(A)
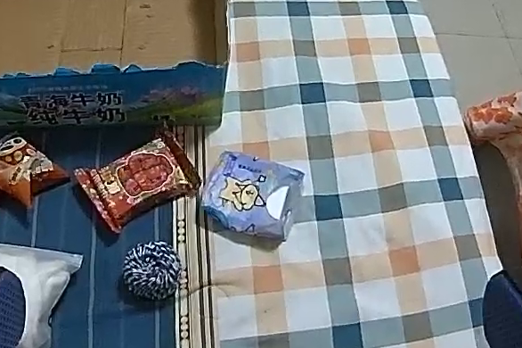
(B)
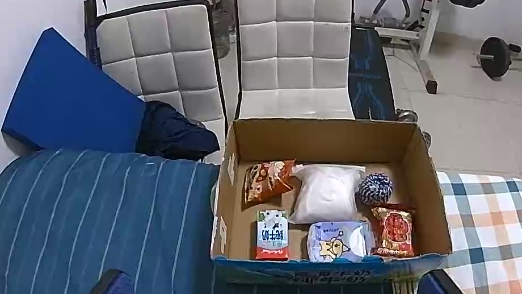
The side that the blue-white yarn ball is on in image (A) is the left.
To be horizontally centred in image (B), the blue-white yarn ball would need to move left.
